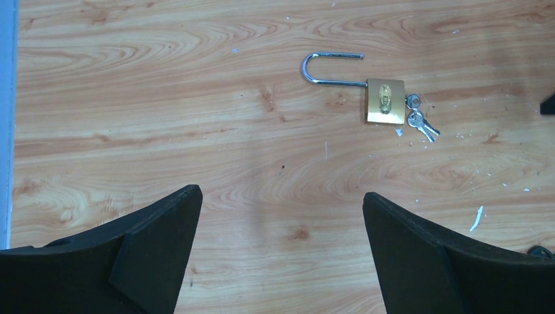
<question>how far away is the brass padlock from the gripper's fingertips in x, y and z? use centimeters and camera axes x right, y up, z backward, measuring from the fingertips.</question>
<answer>(12.6, 9.5, -19.0)</answer>
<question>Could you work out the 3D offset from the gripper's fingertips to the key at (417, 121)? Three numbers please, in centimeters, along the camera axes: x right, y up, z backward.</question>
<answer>(16.7, 6.6, -19.9)</answer>
